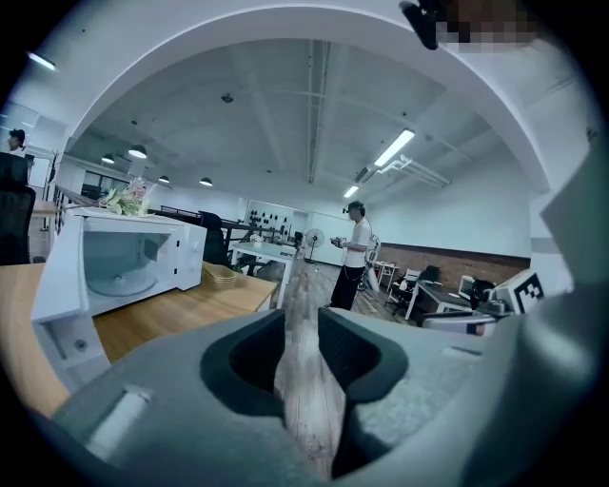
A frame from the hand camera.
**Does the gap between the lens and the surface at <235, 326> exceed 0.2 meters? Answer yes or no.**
No

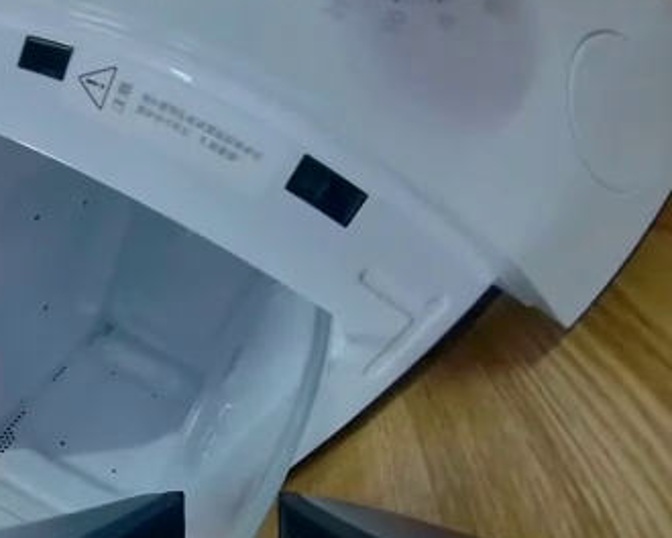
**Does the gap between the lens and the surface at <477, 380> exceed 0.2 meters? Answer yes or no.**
No

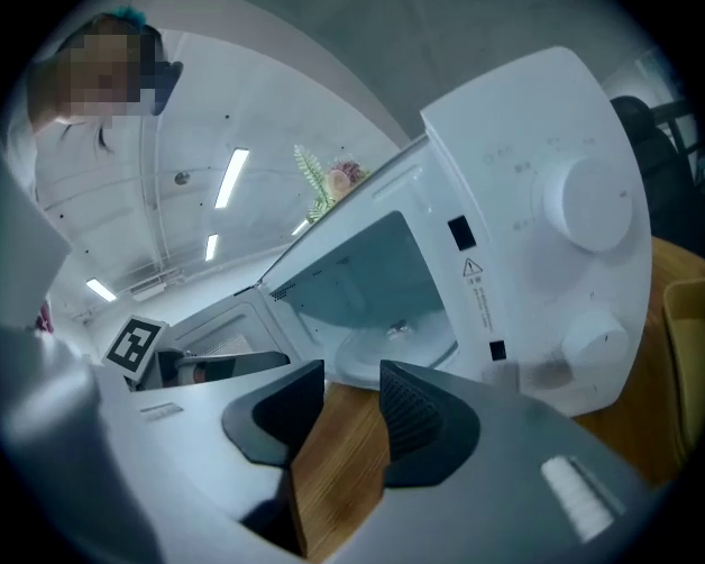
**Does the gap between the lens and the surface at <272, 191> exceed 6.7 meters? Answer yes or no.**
No

